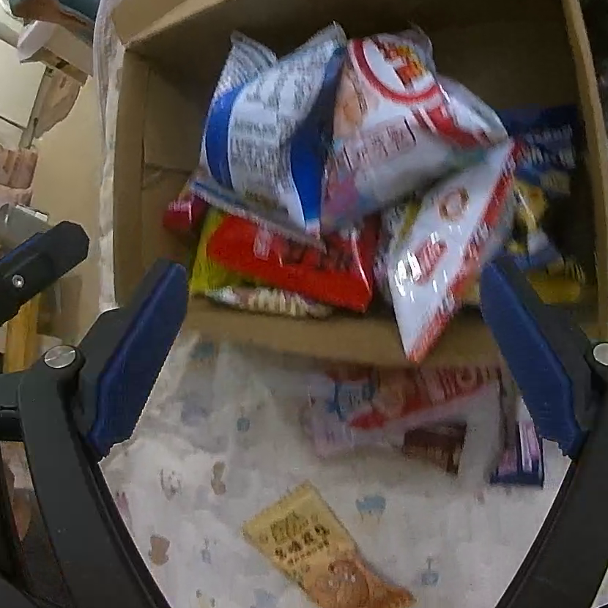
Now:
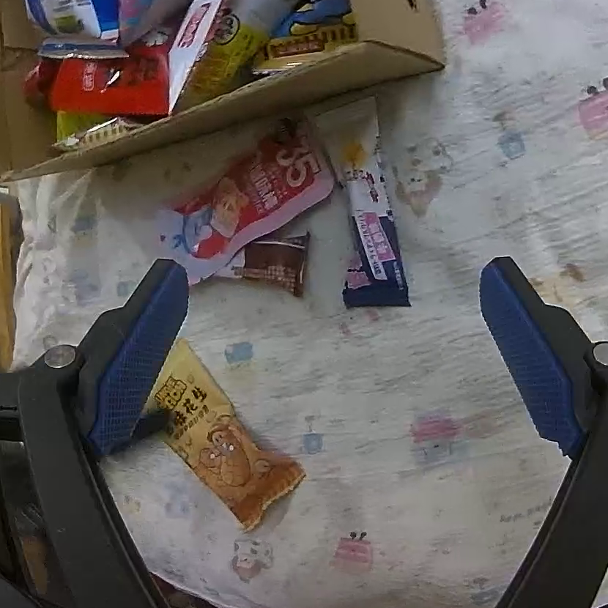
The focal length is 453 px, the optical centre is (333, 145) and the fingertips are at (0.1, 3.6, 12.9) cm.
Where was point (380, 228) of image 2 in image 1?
[532, 430]
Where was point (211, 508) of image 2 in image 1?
out of view
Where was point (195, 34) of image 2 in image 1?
[432, 276]
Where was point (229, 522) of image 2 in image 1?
out of view
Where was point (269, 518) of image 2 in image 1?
out of view
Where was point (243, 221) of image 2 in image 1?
[407, 408]
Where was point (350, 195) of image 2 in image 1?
[516, 405]
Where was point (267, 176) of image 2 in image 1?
[437, 372]
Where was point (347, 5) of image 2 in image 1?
[554, 260]
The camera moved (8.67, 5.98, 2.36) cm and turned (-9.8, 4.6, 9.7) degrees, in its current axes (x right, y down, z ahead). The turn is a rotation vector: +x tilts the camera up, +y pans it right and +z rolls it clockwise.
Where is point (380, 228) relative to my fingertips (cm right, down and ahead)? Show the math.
In image 1: (532, 430)
Lens distortion: too large to triangulate
Depth ≈ 19.1 cm
Right of the camera = (x - centre x) · depth / focal length = (380 - 333) · 19.1 / 453 = 2.0 cm
Down from the camera = (y - centre y) · depth / focal length = (228 - 145) · 19.1 / 453 = 3.5 cm
From the fingertips = (right, down, depth) - fingertips = (2.0, 3.5, 19.1) - (0.1, 3.6, 12.9) = (1.9, -0.1, 6.2) cm
Between the fingers? no
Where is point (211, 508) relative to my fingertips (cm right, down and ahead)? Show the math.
In image 1: out of view, so can't triangulate
Depth ≈ 19.2 cm
Right of the camera ≈ -7.1 cm
Down from the camera ≈ 21.0 cm
From the fingertips = (right, down, depth) - fingertips = (-7.1, 21.0, 19.2) - (0.1, 3.6, 12.9) = (-7.2, 17.4, 6.3) cm
Between the fingers? no
